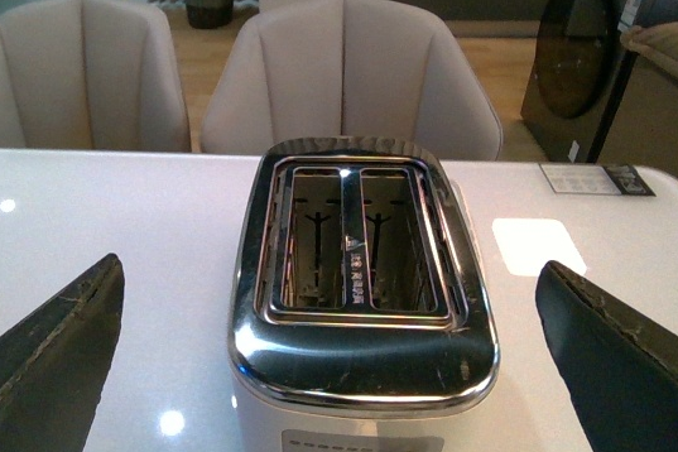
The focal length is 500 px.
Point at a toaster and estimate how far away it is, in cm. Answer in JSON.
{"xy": [361, 342], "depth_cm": 26.8}
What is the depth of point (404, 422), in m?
0.249
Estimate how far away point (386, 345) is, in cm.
26.6
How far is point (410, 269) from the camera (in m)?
0.394
